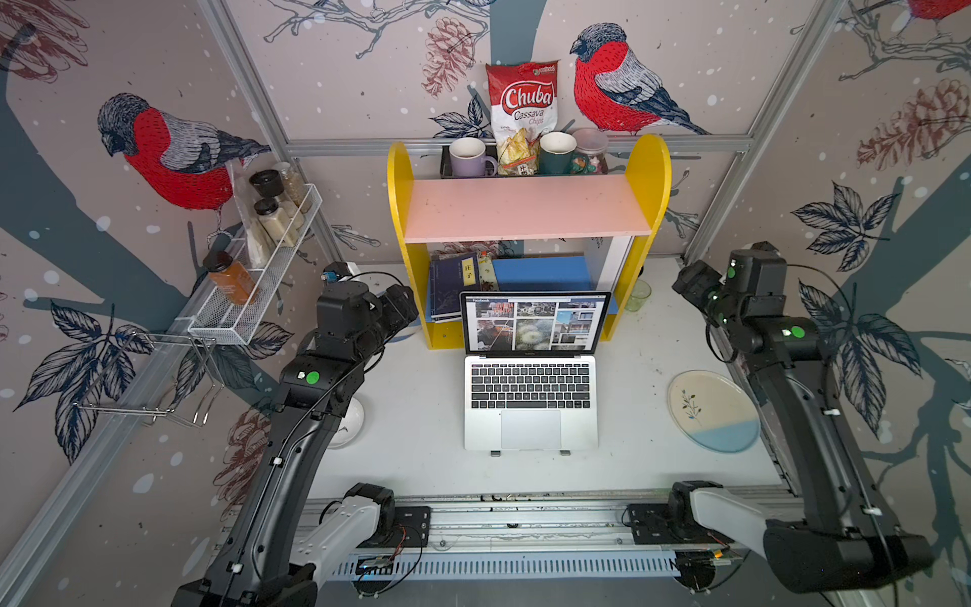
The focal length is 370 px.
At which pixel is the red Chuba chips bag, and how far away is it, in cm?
(522, 95), 79.4 cm
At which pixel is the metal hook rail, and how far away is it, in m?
(153, 377), 0.568 m
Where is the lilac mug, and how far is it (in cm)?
(468, 158), 82.4 cm
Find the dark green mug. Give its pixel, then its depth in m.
(556, 153), 0.809 m
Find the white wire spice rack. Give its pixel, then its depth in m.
(226, 312), 0.711 m
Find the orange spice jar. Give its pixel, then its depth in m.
(228, 275), 0.663 m
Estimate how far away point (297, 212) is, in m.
0.839
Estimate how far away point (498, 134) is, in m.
0.836
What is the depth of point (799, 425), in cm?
42.5
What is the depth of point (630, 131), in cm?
96.1
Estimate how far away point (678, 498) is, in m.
0.668
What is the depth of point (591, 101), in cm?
90.6
